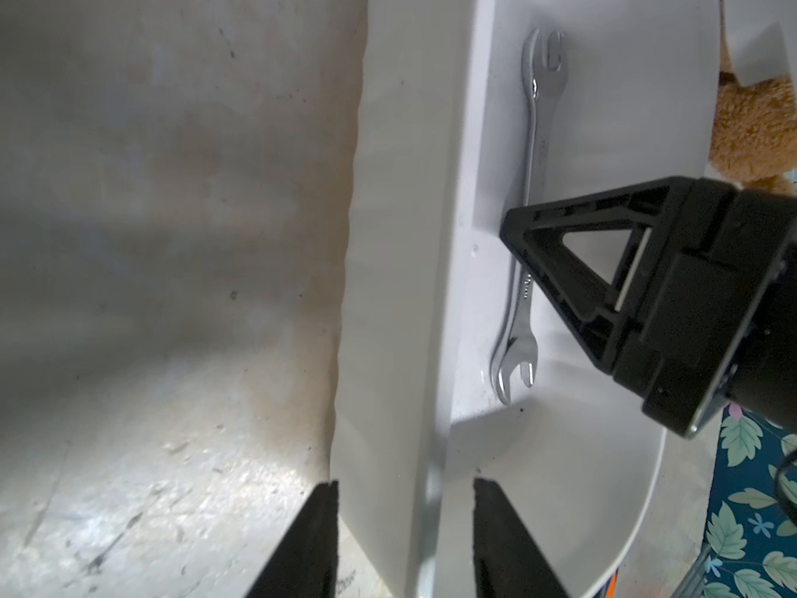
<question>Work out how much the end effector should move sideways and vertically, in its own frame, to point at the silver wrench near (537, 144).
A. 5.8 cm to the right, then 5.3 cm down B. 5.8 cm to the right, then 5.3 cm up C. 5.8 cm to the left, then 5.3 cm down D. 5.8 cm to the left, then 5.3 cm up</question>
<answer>B</answer>
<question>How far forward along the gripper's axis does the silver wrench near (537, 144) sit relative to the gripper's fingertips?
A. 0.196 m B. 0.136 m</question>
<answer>B</answer>
